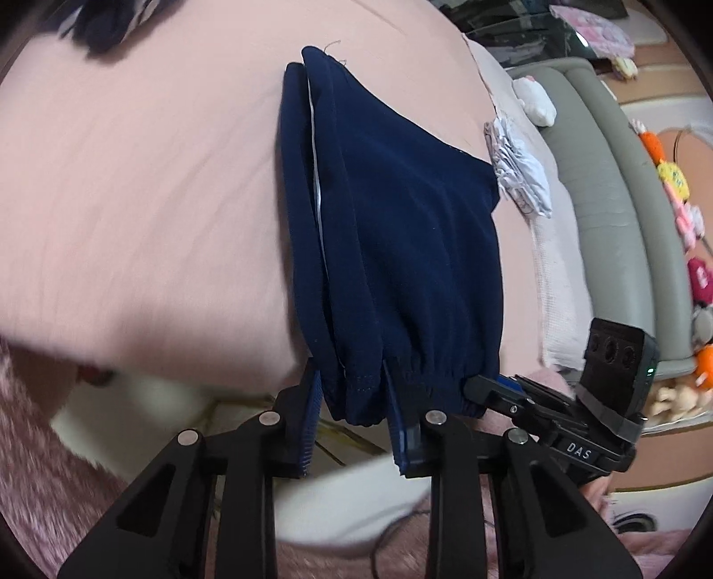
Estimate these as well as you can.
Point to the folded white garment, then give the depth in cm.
(518,173), 39.3 centimetres
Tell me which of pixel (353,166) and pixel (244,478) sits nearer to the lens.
pixel (244,478)
